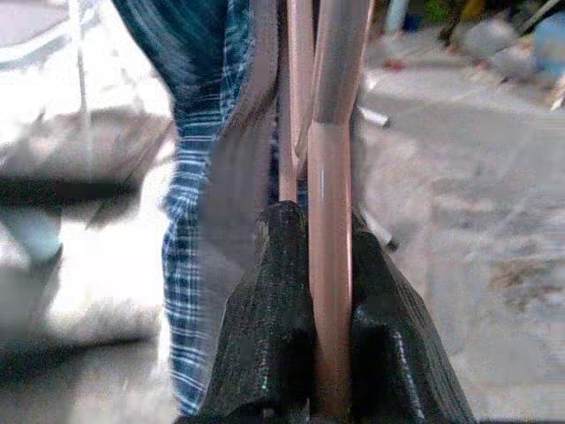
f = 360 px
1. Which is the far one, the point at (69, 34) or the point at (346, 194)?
The point at (69, 34)
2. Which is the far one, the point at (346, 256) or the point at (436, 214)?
The point at (436, 214)
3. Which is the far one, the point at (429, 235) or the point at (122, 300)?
The point at (429, 235)
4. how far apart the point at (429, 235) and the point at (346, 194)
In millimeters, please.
1026 millimeters
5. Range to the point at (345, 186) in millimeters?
62 millimeters
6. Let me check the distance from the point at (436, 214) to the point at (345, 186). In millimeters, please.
1086 millimeters
